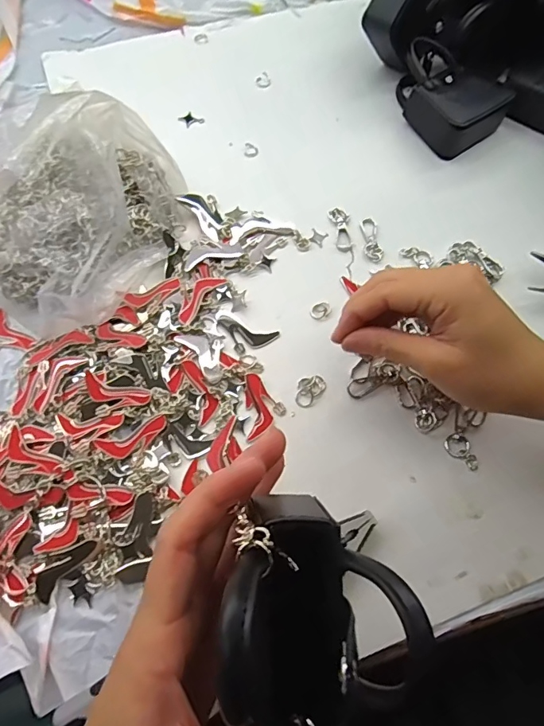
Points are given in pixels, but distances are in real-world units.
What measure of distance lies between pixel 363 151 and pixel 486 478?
11.54 inches

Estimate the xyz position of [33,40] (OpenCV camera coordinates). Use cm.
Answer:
(-23.3, -31.3, 45.4)

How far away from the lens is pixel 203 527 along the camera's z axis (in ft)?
0.57

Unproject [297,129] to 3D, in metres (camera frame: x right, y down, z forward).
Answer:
(0.023, -0.214, 0.428)

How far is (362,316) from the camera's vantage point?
0.905 ft

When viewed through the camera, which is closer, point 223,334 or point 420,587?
point 420,587

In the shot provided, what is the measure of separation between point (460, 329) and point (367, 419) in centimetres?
9.9

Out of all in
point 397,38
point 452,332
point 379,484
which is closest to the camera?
point 452,332

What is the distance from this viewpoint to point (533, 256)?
0.37 m

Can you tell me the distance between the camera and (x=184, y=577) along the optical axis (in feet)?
0.56

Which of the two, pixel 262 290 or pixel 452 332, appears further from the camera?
pixel 262 290

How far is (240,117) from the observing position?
0.43 meters

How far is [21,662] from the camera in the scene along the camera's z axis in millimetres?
245

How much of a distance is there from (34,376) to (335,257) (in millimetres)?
240

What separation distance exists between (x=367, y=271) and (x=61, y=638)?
1.039 feet

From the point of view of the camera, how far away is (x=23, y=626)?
0.875 ft

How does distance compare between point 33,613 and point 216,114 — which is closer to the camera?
point 33,613

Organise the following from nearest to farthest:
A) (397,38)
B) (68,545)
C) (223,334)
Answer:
(68,545), (223,334), (397,38)

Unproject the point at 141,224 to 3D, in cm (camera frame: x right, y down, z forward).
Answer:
(-9.7, -10.3, 34.9)

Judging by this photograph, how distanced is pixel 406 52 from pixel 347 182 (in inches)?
5.01

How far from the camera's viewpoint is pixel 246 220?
38.0cm

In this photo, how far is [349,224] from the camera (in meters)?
0.38

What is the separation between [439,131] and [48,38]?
15.29 inches
